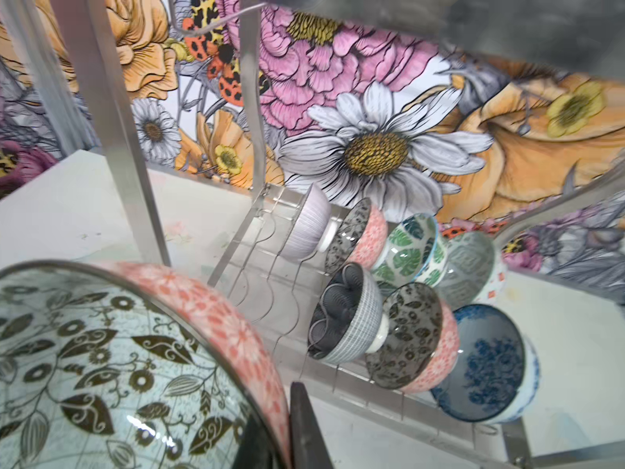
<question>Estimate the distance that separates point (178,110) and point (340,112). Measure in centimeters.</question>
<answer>Close to 31 cm.</answer>
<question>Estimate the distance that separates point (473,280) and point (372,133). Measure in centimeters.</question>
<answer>Close to 26 cm.</answer>
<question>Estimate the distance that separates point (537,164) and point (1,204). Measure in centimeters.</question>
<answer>Close to 89 cm.</answer>
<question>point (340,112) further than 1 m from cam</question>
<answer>no</answer>
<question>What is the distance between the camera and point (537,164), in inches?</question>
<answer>It's about 18 in away.</answer>
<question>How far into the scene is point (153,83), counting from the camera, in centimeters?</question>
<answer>Close to 47 cm.</answer>
